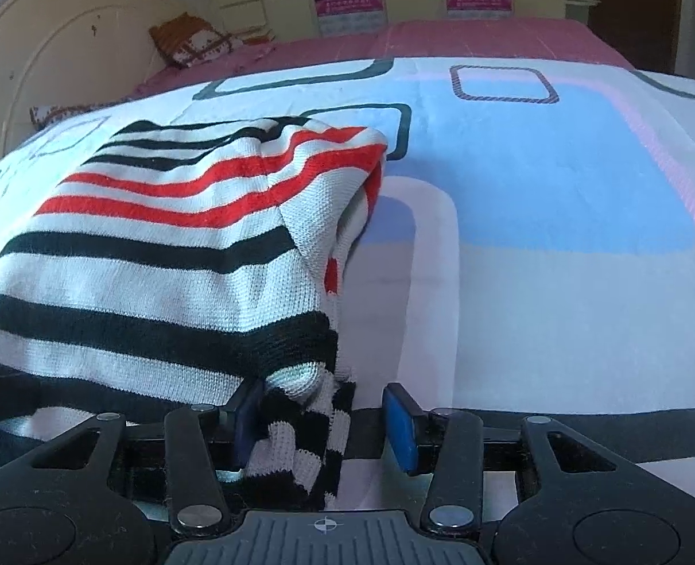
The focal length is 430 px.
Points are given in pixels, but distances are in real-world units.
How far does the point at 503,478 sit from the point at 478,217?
0.153 m

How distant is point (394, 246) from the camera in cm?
22.1

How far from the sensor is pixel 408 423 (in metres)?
0.098

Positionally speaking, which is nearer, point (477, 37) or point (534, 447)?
point (534, 447)

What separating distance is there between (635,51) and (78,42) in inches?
132.51

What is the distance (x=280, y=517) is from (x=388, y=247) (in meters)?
0.175

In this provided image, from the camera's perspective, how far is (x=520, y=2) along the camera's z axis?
190.9 cm

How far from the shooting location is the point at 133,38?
135.2 cm

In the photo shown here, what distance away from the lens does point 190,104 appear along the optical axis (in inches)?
18.25

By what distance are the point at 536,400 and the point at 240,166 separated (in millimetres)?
181

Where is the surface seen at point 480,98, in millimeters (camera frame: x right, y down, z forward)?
(126, -172, 362)

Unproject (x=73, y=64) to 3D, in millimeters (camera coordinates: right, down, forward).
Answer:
(-894, -732, 1066)

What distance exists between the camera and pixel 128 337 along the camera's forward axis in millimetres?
144

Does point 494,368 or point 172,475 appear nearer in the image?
point 172,475

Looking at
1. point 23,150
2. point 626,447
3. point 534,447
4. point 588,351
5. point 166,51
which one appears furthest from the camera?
point 166,51

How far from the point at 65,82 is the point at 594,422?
151.8cm

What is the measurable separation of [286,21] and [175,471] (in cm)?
261.6

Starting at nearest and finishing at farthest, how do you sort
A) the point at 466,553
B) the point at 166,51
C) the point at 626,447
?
the point at 466,553, the point at 626,447, the point at 166,51

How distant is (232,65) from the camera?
1549 millimetres

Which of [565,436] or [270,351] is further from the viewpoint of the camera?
[270,351]

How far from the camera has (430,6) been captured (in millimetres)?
2006

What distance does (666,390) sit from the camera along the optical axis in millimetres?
137

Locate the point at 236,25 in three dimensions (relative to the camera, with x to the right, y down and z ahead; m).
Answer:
(-0.640, -1.535, 2.157)
